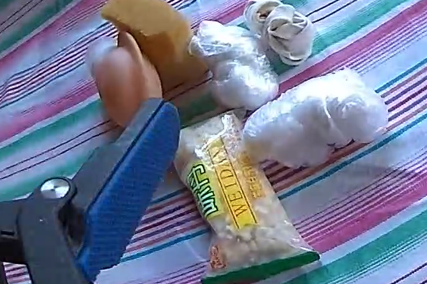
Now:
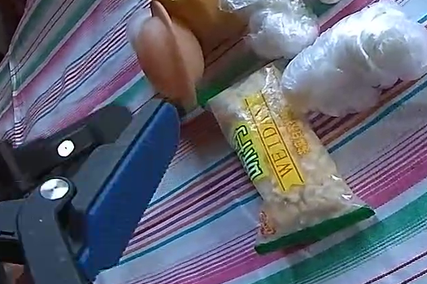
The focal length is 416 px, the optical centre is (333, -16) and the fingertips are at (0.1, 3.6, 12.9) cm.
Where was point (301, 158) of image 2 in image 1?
[255, 201]
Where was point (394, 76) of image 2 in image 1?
[348, 137]
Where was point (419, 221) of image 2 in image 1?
[361, 268]
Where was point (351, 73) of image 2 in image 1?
[311, 129]
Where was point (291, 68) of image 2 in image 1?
[256, 118]
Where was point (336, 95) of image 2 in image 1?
[294, 148]
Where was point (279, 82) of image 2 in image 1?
[239, 129]
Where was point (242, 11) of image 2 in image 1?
[210, 58]
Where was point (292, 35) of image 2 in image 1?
[255, 88]
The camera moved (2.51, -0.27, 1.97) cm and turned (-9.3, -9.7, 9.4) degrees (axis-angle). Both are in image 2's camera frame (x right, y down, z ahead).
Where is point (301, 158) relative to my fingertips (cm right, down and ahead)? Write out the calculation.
In image 1: (255, 201)
Lens distortion: large, but it mostly cancels out here
With the camera's turn undone = (255, 201) rotated by (9.3, 9.7, -9.4) degrees = (357, 123)
Shift in x = 357 - 301 = 56 px
Pixels from centre = 357 - 333 = 24 px
Depth = (focal length * move right - pixels from centre * move ahead) / shift = (416 * 2.51 - 24 * 1.97) / 56 = (1044.16 - 47.28) / 56 = 996.88 / 56 = 17.8 cm
Right of the camera ~ -1.5 cm
Down from the camera ~ 7.9 cm
From the fingertips = (right, down, depth) - fingertips = (-1.5, 7.9, 17.8) - (0.1, 3.6, 12.9) = (-1.6, 4.3, 4.9) cm
Between the fingers? no
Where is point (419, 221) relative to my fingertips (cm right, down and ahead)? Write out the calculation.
In image 1: (361, 268)
Lens distortion: too large to triangulate
Estimated depth ~ 16.3 cm
Right of the camera ~ 3.9 cm
Down from the camera ~ 10.7 cm
From the fingertips = (right, down, depth) - fingertips = (3.9, 10.7, 16.3) - (0.1, 3.6, 12.9) = (3.8, 7.1, 3.4) cm
Between the fingers? no
